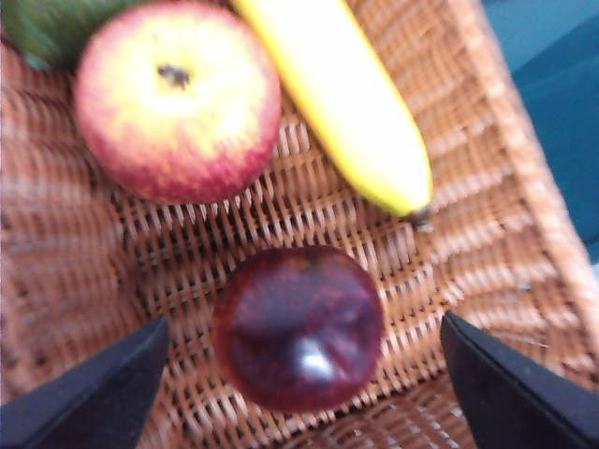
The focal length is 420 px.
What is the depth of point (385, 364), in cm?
19.7
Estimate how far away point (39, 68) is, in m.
0.166
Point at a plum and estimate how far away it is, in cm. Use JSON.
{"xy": [299, 327], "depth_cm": 13.1}
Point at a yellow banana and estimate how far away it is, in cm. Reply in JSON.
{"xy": [337, 104], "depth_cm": 16.9}
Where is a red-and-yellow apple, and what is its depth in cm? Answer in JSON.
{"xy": [179, 98], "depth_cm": 13.1}
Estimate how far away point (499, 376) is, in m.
0.090
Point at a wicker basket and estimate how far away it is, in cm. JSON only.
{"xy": [525, 234], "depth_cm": 16.2}
